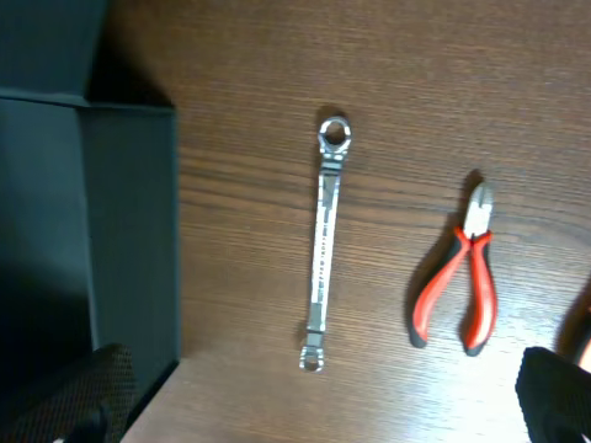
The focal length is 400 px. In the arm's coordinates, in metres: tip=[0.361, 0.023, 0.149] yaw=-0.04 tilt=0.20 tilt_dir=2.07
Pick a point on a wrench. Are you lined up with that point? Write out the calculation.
Wrench: pixel (333, 151)
Where the gripper would land: (353, 212)
Error right in the image: about -0.013 m
Error up in the image: about 0.038 m
Image right, in the arm's axes = (cos(yaw), sin(yaw)) = (cos(-0.04), sin(-0.04)) = (0.999, -0.040)
Image up, in the arm's axes = (-sin(yaw), cos(yaw)) = (0.040, 0.999)
Move = error right * image right + error up * image up = -0.013 * (0.999, -0.040) + 0.038 * (0.040, 0.999) = (-0.011, 0.038) m
Goal = tip + move = (0.361, 0.023) + (-0.011, 0.038) = (0.350, 0.061) m
Distance to move = sqrt((-0.011)^2 + 0.038^2) = 0.040 m
Lined up (within 0.02 m)? 0.040 >= 0.02, so no
